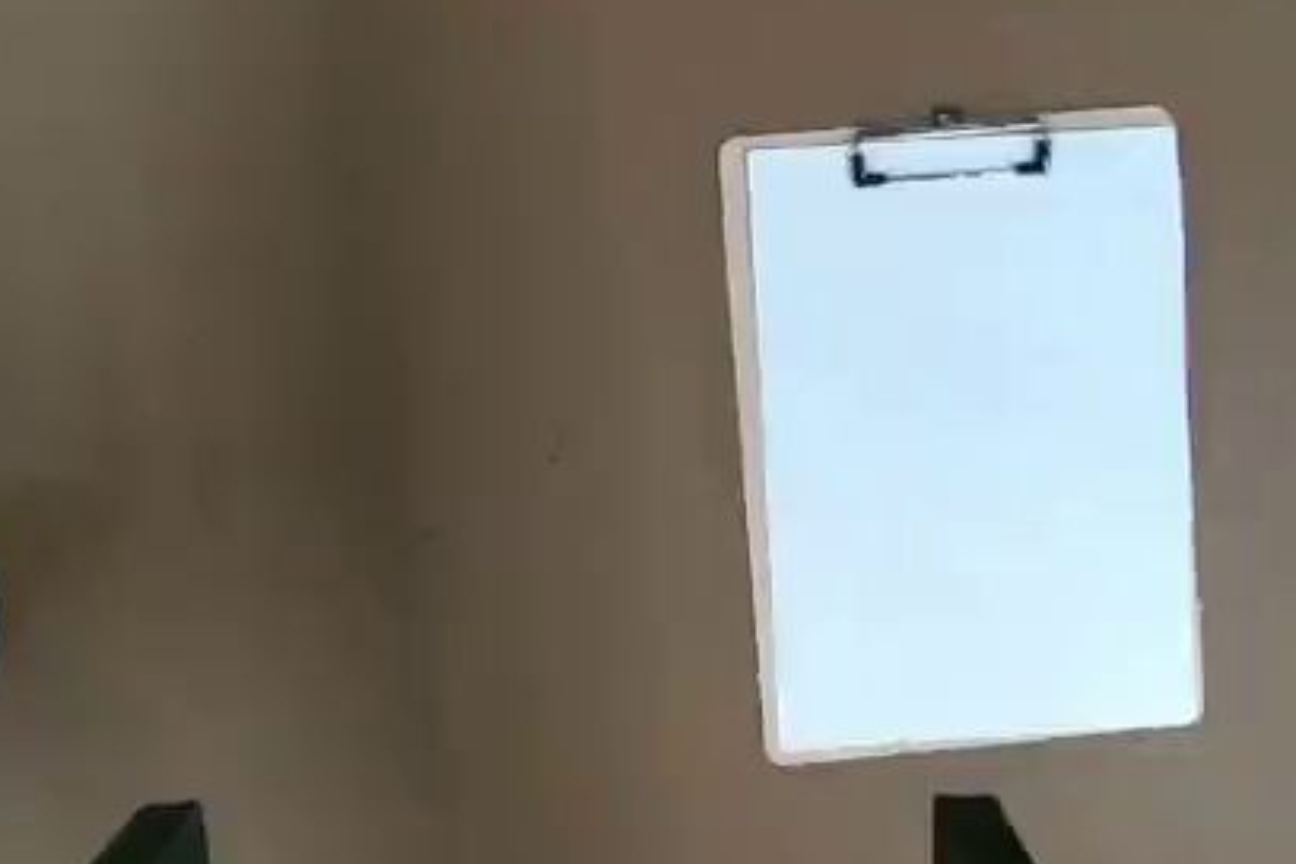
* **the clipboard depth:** 0.602 m
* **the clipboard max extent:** 0.308 m
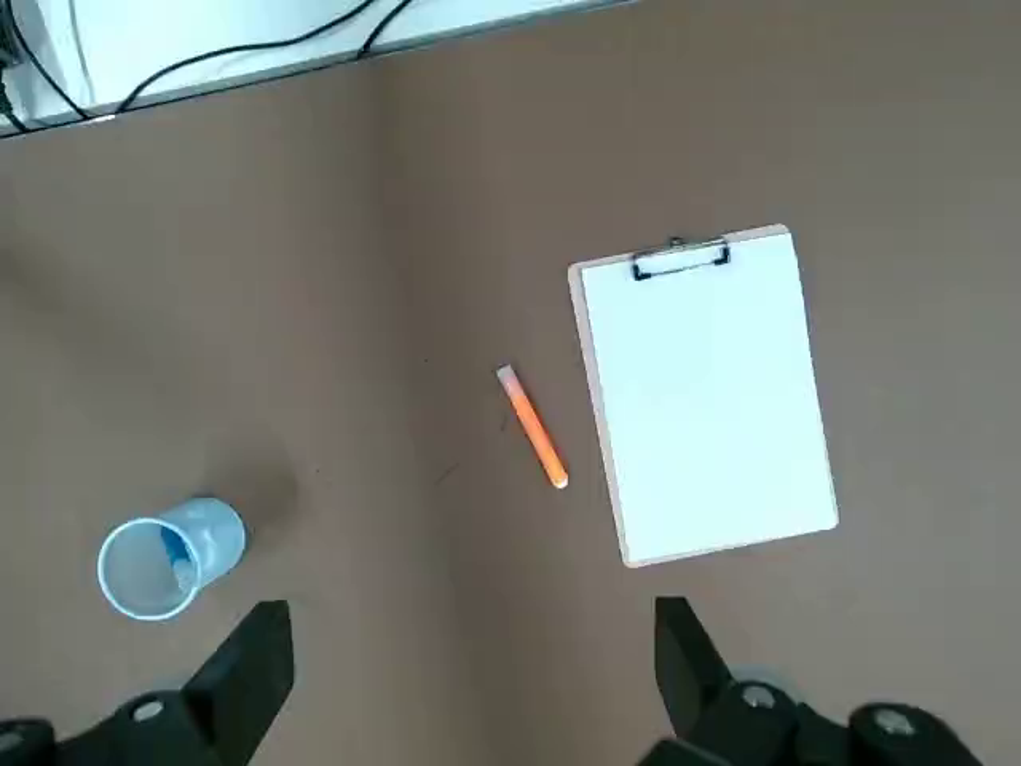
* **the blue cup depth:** 0.566 m
